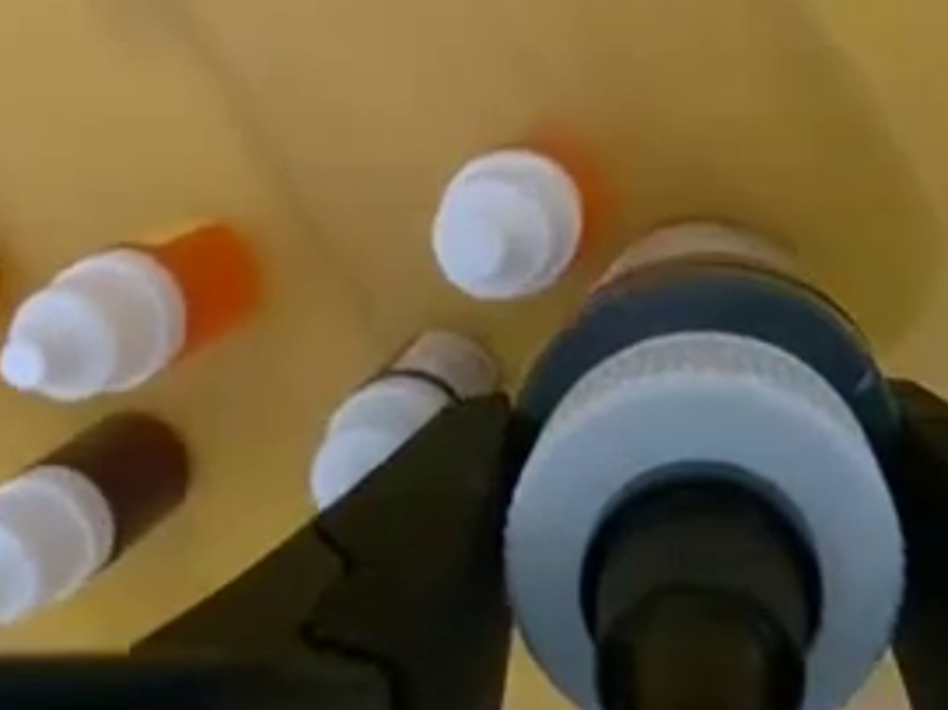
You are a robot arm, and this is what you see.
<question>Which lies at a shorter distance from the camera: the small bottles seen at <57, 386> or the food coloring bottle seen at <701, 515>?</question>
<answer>The food coloring bottle</answer>
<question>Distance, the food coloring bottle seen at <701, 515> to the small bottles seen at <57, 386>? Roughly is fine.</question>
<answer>10 cm</answer>
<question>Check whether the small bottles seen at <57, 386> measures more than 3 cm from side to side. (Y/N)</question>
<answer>N</answer>
